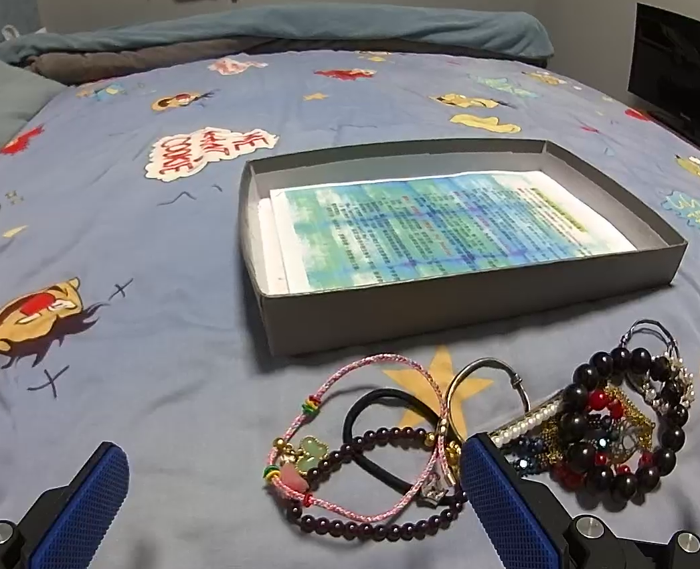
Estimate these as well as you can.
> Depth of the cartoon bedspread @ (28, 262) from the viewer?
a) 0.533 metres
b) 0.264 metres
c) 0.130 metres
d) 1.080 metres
b) 0.264 metres
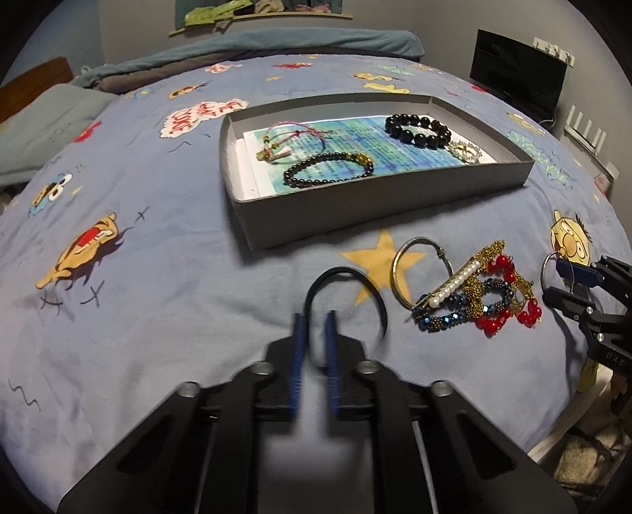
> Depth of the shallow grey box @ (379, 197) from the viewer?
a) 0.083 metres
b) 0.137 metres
b) 0.137 metres
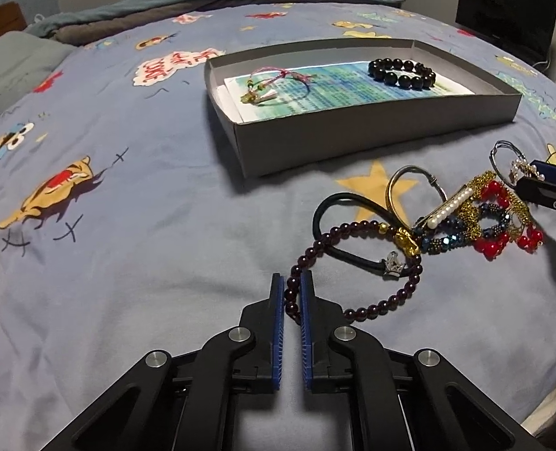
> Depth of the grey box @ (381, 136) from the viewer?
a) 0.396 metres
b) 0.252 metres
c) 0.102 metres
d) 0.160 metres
d) 0.160 metres
